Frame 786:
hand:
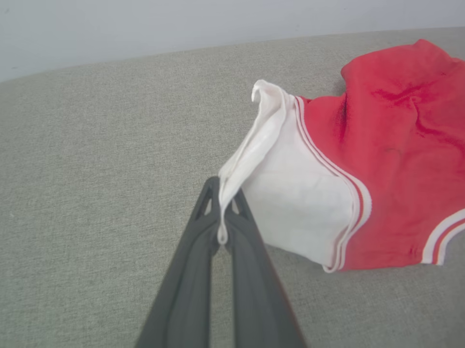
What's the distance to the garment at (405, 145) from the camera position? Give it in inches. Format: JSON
{"estimate_in": 9.0}

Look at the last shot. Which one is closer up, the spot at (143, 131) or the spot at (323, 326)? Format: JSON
{"estimate": "spot at (323, 326)"}

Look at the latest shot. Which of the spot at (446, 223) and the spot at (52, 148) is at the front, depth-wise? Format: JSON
{"estimate": "spot at (446, 223)"}

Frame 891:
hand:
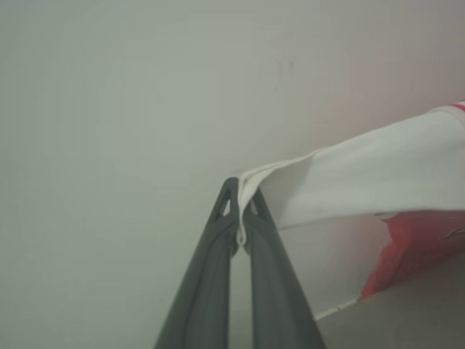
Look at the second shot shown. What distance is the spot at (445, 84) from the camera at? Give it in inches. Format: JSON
{"estimate_in": 10.4}

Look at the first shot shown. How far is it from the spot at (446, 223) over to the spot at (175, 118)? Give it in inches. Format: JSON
{"estimate_in": 11.1}

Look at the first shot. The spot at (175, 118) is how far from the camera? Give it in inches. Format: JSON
{"estimate_in": 10.7}

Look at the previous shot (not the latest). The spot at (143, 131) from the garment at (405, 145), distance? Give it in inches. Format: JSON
{"estimate_in": 10.7}

